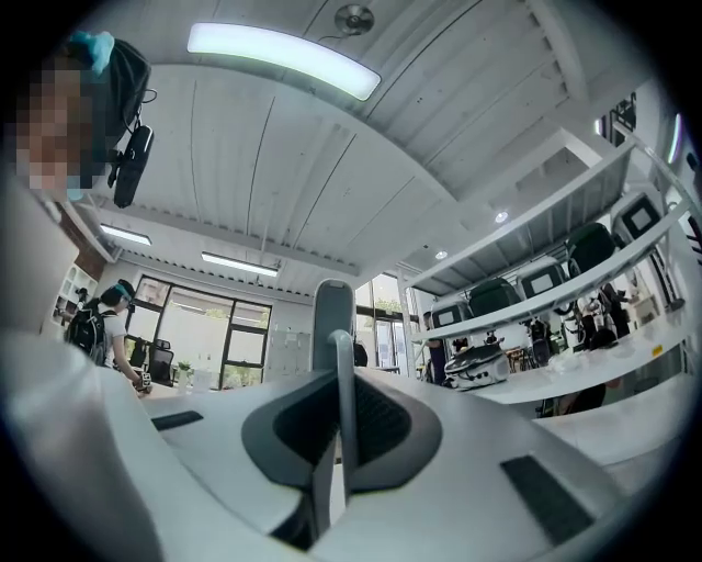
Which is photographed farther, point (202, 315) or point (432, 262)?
point (432, 262)

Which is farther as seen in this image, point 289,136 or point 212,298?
point 212,298

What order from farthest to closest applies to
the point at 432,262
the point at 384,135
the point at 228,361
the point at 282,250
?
the point at 432,262, the point at 228,361, the point at 282,250, the point at 384,135

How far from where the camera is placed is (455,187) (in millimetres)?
1422

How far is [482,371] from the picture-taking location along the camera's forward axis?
0.72 metres

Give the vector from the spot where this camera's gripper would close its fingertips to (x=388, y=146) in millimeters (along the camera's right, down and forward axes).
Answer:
(267, -1009, 881)

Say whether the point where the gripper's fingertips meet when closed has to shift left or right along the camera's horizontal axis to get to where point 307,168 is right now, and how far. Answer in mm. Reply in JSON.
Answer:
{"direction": "left", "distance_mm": 388}

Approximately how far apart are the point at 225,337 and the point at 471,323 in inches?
154.53

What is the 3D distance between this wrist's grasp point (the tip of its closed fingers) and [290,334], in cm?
326.1

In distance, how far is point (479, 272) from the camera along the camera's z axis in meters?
1.10

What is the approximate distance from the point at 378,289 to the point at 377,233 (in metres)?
3.21

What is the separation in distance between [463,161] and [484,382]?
1.76 metres

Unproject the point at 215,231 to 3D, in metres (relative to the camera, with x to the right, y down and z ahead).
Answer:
(-1.734, -0.617, 1.704)

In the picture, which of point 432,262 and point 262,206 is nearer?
point 262,206

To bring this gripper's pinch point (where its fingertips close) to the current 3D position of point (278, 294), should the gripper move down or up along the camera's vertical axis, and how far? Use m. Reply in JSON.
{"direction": "down", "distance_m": 0.274}

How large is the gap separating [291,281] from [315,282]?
48.4 centimetres

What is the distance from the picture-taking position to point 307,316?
12.120ft

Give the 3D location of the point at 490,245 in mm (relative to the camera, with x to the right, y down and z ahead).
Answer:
(830, -207, 816)

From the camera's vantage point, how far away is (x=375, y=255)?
8.161 feet

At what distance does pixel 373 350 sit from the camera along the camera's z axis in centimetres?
412.9

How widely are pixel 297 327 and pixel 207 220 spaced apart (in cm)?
266.8

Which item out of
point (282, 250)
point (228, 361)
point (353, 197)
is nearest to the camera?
point (353, 197)

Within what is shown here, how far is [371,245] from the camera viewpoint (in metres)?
2.29

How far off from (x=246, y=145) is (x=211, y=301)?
10.663 feet

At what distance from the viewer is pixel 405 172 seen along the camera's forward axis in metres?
1.33

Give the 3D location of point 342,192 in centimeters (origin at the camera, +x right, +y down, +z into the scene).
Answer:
(-9.7, -86.1, 152.6)

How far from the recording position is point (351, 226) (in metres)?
1.96
